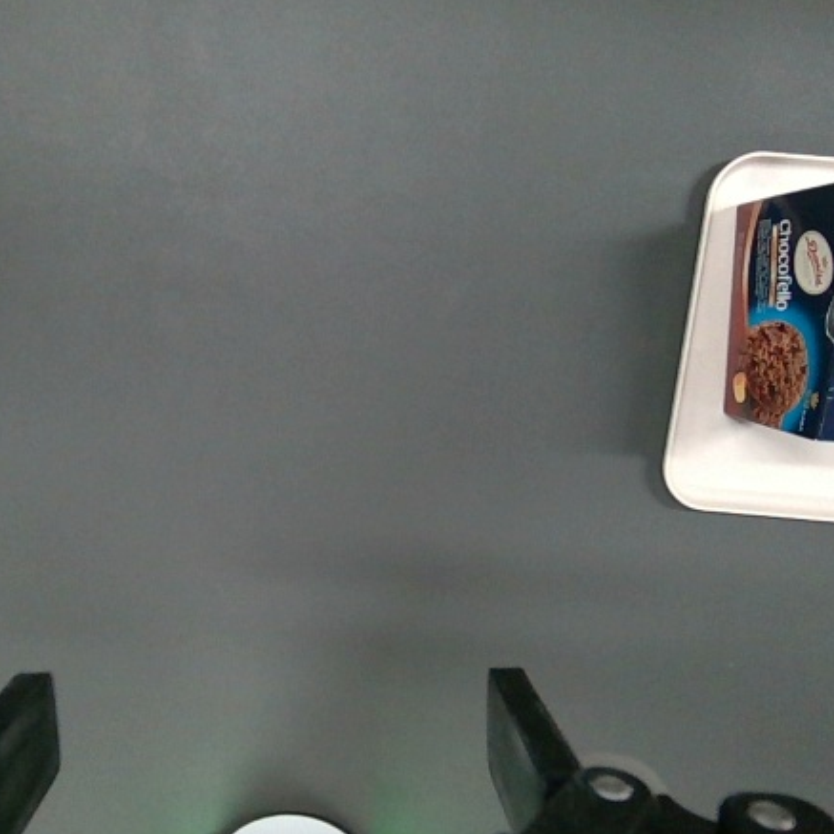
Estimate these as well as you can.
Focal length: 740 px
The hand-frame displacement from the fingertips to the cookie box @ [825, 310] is 12.1 in to the right, 3.1 in up and 11.0 in forward.
